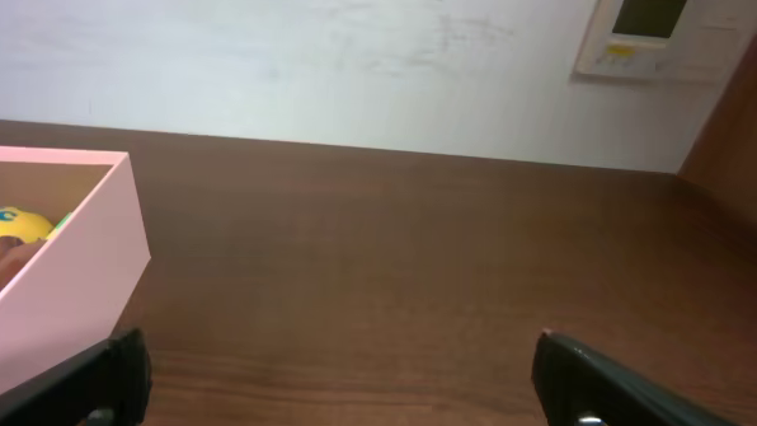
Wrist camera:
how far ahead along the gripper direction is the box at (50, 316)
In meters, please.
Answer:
0.101 m along the approach axis.
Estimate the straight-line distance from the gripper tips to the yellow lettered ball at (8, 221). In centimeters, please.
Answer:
About 30.8 cm.
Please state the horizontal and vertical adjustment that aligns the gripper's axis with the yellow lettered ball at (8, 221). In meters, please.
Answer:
It's 0.241 m left and 0.063 m down.
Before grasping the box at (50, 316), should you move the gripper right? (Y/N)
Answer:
N.
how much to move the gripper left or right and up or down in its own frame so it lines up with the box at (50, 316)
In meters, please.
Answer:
It's 0.161 m left and 0.078 m down.
